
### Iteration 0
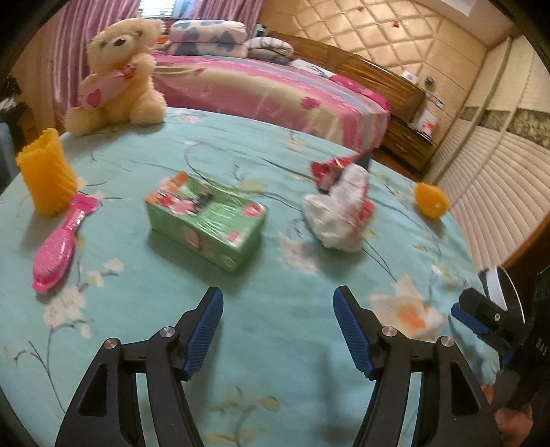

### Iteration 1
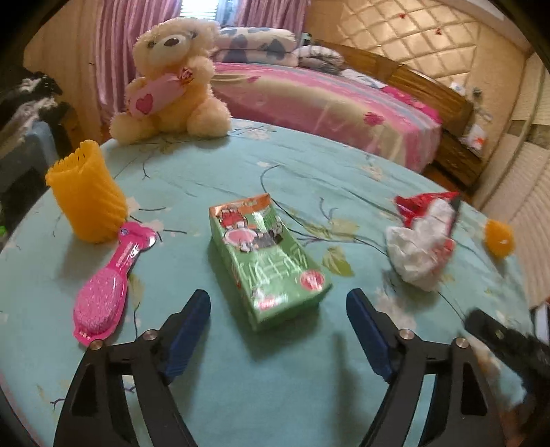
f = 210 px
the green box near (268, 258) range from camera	13.6 centimeters
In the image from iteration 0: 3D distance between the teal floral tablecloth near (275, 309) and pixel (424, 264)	21.3 centimeters
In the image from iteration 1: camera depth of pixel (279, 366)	11.6 centimeters
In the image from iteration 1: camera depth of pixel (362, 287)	16.2 centimeters
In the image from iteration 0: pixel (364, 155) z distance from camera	23.0 centimeters
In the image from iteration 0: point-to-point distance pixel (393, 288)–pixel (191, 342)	19.7 centimeters
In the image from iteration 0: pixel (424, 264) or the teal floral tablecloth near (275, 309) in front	The teal floral tablecloth near (275, 309)
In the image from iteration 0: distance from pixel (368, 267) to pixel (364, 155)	13.1 centimeters
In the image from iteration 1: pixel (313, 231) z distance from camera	19.6 centimeters
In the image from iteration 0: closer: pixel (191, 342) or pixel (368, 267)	Pixel (191, 342)
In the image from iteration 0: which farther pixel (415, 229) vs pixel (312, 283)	Pixel (415, 229)
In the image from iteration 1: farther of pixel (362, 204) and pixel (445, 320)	Pixel (362, 204)
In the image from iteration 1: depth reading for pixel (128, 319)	11.6 centimeters
